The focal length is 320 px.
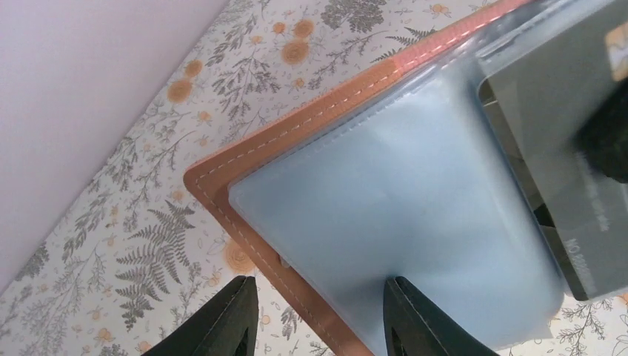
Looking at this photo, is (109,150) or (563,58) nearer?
(563,58)

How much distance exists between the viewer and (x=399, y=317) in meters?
0.08

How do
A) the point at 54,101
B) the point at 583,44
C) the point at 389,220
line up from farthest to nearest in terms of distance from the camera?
the point at 54,101, the point at 389,220, the point at 583,44

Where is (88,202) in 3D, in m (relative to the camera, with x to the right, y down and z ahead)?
(-0.318, 0.035, 0.445)

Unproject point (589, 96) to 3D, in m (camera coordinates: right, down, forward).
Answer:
(0.056, -0.016, 0.065)

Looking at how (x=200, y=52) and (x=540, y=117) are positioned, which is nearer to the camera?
(x=540, y=117)

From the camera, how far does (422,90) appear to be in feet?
0.21

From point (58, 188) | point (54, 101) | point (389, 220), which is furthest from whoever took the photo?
point (58, 188)

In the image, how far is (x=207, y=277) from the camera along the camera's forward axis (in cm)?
37.2

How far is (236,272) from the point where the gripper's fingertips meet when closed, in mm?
296

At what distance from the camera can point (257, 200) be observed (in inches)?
3.07

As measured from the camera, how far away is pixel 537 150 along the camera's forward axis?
0.232ft

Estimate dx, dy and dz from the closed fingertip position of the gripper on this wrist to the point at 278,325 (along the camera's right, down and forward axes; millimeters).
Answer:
(-40, 123, 243)

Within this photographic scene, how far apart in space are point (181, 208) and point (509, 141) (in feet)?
1.32

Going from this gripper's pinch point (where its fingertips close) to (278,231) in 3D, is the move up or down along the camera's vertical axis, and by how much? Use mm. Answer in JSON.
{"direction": "up", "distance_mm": 21}

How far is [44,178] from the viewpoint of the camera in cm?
41.0

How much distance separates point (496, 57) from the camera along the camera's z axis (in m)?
0.06

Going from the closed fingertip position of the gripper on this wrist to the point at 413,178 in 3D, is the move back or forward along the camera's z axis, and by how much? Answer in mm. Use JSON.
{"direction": "back", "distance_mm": 20}

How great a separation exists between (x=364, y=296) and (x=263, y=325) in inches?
11.32

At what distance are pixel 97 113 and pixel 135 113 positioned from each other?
0.05 m

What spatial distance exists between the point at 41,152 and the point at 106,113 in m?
0.09

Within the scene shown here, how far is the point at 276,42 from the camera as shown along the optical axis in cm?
46.2

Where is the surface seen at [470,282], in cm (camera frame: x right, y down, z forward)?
(4.4, 3.0, 9.0)

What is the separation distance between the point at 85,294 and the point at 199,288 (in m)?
0.16

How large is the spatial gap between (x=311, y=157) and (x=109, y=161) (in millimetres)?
487

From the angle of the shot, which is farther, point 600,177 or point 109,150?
point 109,150

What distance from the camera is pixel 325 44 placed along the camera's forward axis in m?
0.44
